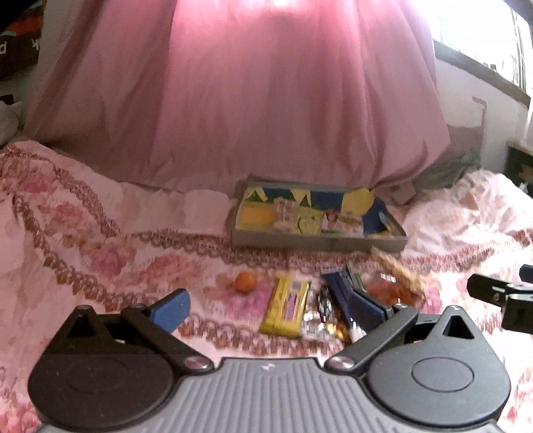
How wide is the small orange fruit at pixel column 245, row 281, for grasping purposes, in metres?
~0.033 metres.
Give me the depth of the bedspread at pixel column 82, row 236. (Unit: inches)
~15.3 inches.
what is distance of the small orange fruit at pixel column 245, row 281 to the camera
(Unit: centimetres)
~36.7 centimetres.
